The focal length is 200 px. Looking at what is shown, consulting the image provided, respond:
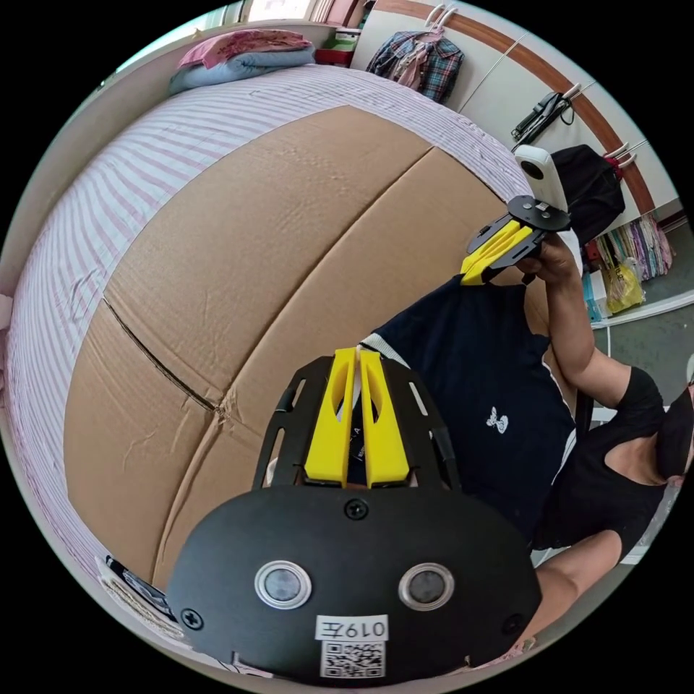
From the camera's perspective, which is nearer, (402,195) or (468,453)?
(468,453)

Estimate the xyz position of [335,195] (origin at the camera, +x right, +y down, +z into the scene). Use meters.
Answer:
(-0.023, -0.261, 0.282)

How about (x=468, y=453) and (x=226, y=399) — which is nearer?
(x=226, y=399)

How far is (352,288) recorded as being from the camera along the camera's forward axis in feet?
0.896

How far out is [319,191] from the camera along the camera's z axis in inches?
10.87

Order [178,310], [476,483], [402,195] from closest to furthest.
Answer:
[178,310] → [476,483] → [402,195]

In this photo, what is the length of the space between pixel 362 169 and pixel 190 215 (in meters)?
0.324

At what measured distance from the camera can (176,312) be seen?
21.4 centimetres

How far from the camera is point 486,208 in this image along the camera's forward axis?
376 mm

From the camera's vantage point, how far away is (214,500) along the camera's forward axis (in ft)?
0.655

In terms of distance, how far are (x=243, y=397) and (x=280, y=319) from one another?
0.110 meters

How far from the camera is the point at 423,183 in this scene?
0.336m

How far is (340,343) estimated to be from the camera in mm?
260

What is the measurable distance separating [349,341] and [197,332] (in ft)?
0.663

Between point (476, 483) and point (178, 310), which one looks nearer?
point (178, 310)

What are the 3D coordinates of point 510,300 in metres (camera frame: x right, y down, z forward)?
(0.326, -0.104, 0.329)

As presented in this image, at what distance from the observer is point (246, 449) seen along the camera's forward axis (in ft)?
0.730

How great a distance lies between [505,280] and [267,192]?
48.9 centimetres

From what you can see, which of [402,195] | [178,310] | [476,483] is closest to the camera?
[178,310]

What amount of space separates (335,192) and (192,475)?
487 mm

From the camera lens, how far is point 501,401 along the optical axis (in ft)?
0.999

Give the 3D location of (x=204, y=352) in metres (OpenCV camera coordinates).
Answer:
(-0.186, 0.001, 0.221)

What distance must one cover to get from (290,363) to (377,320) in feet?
0.425
